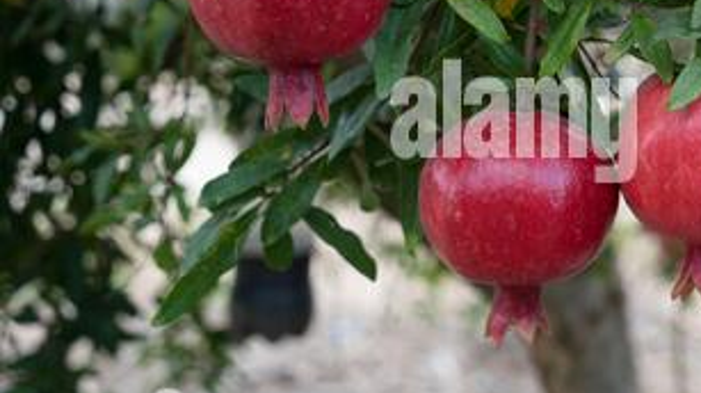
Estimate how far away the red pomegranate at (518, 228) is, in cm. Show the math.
Endpoints: (428, 159), (536, 336)
Actual size ≈ 8.8 cm
Size in the image = sqrt((536 - 428)^2 + (336 - 159)^2) = 207 px
Focal length ≈ 2250 px
Depth = focal length * actual size / size in the image = 2250 * 8.8 / 207 = 95.7 cm
